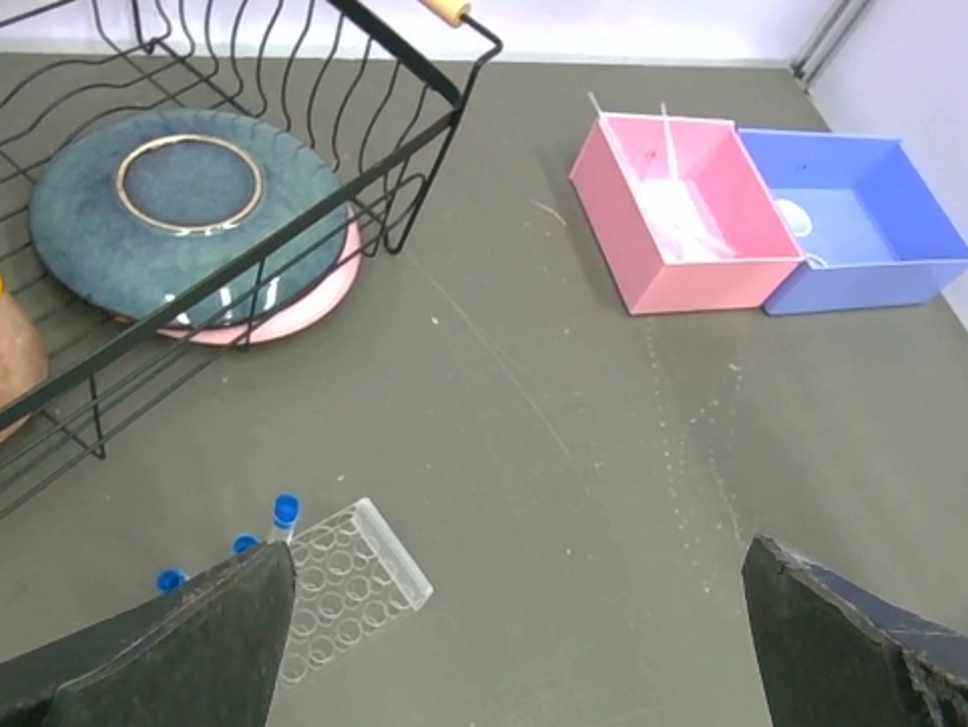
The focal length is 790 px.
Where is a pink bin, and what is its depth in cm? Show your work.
Location: (697, 241)
Edges: (643, 115), (727, 308)
Apparent span = √((727 − 643)² + (308 − 115)²) = 210 px
Actual span ≈ 19.2 cm
Distance = focal length × actual span / apparent span = 790 × 19.2 / 210 = 72.2 cm
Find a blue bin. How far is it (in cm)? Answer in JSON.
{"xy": [882, 246], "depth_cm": 85.7}
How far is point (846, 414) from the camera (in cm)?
72.2
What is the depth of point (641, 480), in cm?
61.5
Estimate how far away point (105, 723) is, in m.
0.083
